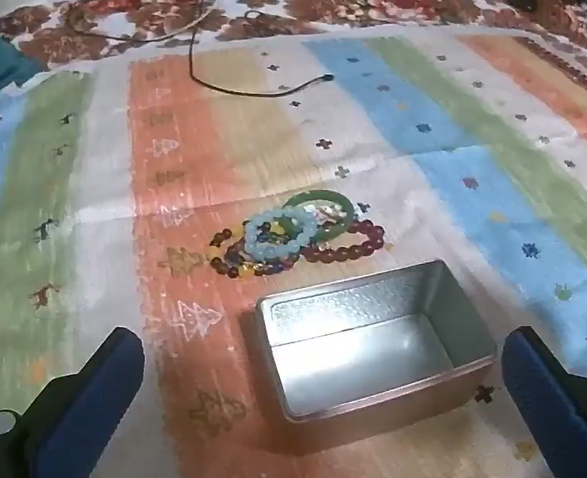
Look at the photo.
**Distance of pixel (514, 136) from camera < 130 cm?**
yes

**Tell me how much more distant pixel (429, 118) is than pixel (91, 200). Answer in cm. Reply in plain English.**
About 13.1 cm.

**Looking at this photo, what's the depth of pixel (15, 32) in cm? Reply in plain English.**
That's 76.4 cm.

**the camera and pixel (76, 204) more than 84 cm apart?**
no

